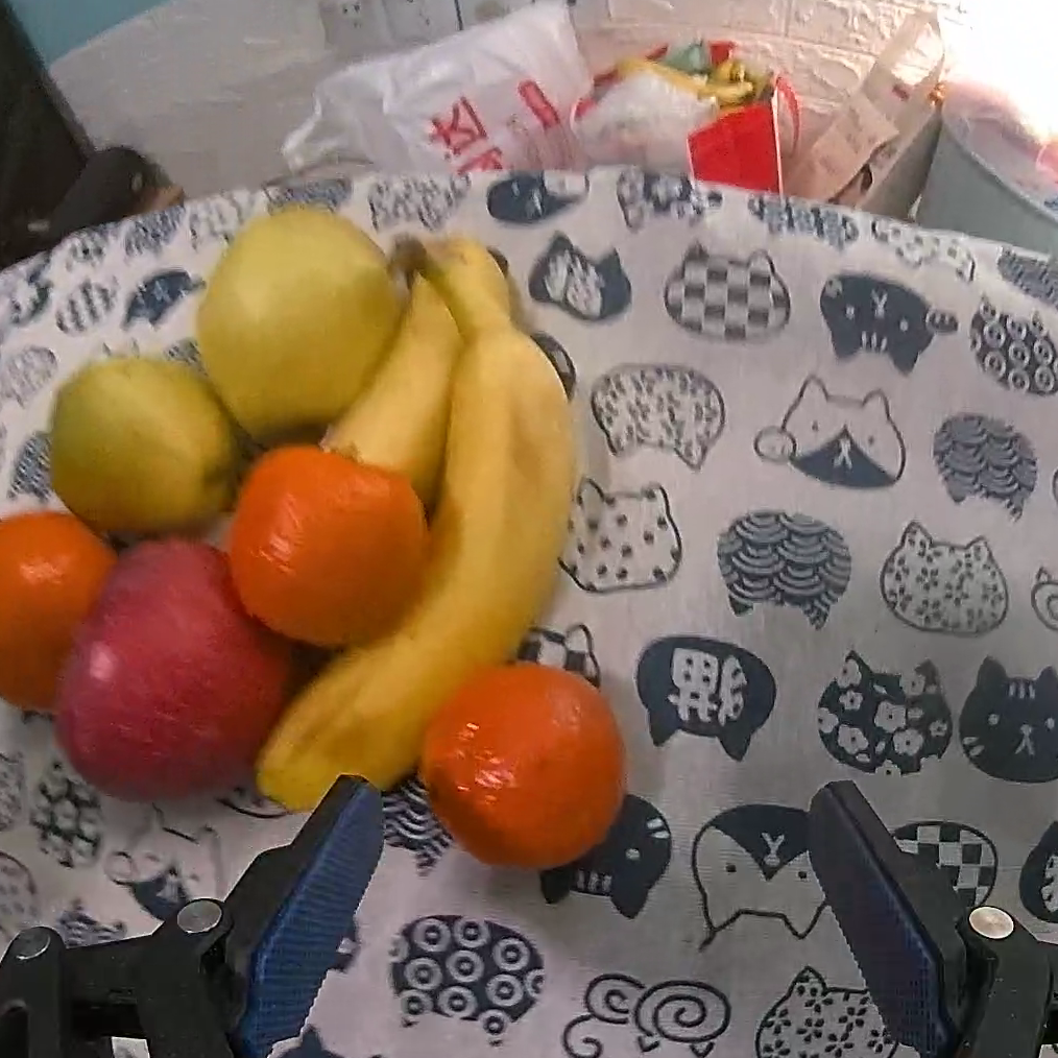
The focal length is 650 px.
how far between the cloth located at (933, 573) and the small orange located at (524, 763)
Around 13.6 cm.
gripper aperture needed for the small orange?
Around 4.5 cm.
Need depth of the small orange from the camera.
Around 13.3 cm.
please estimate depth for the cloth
Around 17.9 cm.
